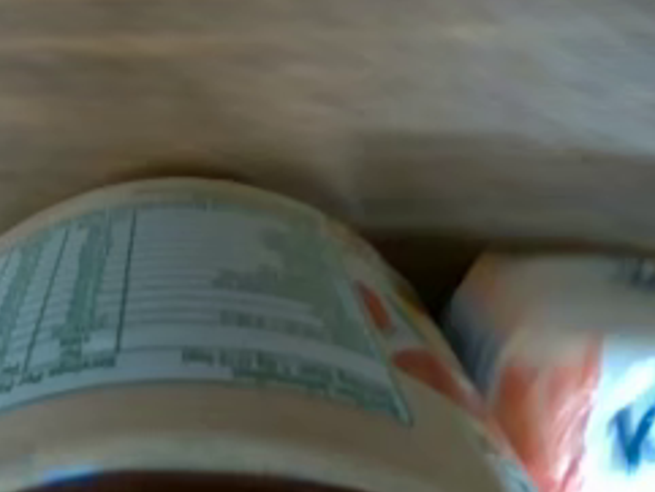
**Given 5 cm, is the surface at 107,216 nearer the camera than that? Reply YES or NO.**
NO

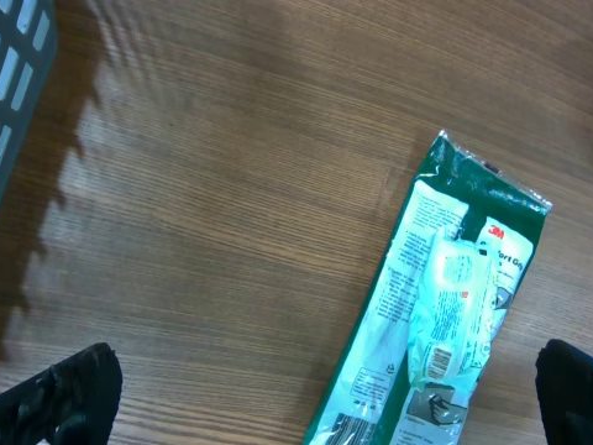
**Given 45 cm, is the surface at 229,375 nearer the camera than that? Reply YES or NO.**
YES

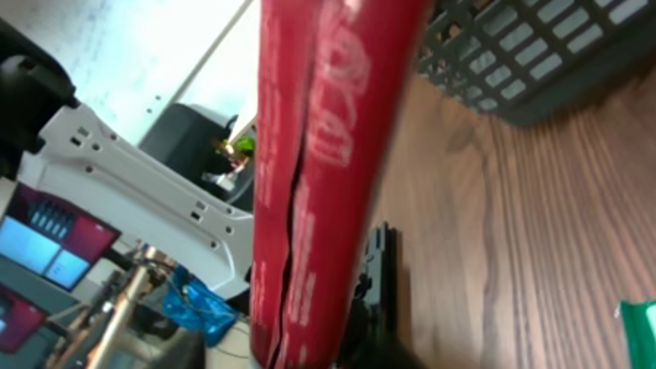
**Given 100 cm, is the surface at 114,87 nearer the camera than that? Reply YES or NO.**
NO

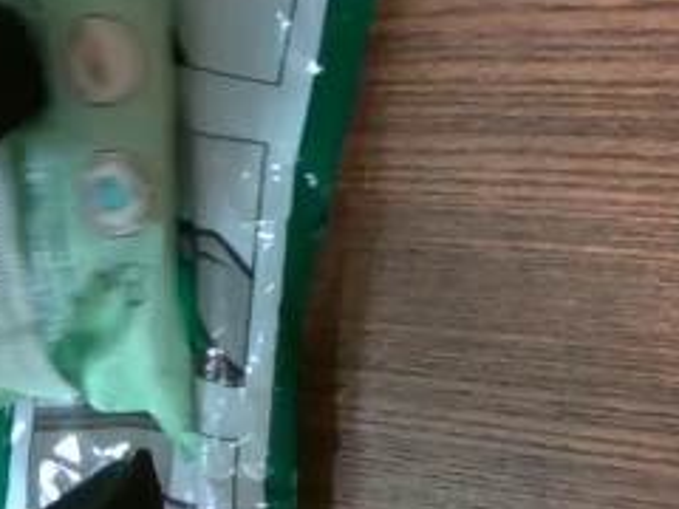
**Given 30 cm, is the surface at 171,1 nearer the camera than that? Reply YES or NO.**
YES

